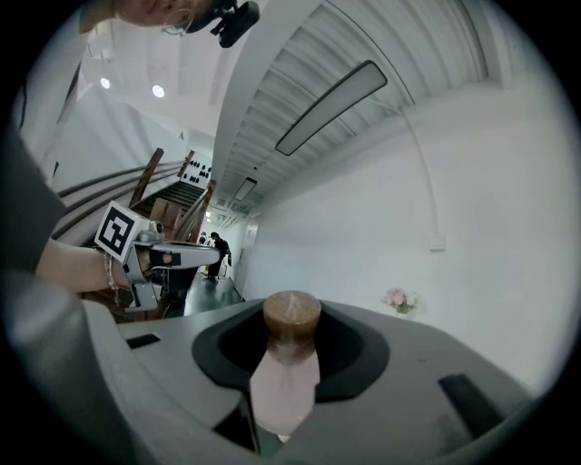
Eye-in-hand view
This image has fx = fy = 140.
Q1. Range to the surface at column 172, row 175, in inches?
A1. Close to 134.0 in.

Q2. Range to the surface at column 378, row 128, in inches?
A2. Close to 41.6 in.

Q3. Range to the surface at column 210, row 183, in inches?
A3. Close to 105.0 in.

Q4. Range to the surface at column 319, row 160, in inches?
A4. Close to 72.4 in.

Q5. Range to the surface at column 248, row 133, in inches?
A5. Close to 63.7 in.

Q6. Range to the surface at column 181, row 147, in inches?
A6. Close to 143.1 in.

